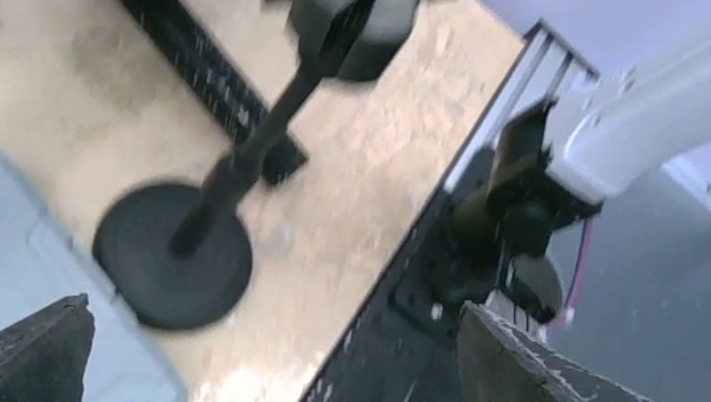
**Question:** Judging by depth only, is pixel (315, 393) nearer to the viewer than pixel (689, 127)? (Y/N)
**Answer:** N

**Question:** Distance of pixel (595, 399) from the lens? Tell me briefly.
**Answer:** The distance between the lens and pixel (595, 399) is 93 millimeters.

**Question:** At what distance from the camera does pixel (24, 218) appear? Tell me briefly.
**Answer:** The distance from the camera to pixel (24, 218) is 383 millimeters.

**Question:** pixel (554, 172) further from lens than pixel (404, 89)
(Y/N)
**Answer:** N

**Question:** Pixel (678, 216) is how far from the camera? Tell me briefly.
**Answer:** Pixel (678, 216) appears at a camera distance of 737 millimeters.

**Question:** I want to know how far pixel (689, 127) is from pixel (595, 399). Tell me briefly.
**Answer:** distance from pixel (689, 127) to pixel (595, 399) is roughly 348 millimeters

